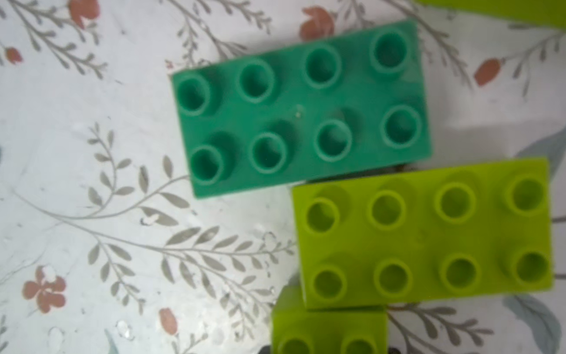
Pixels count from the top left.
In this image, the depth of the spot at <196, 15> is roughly 0.103 m.
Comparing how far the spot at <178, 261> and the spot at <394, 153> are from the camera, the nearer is the spot at <394, 153>.
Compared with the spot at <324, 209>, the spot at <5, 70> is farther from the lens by 0.047 m.
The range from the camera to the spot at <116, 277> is 0.114 m.
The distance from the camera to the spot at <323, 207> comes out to 0.074 m.
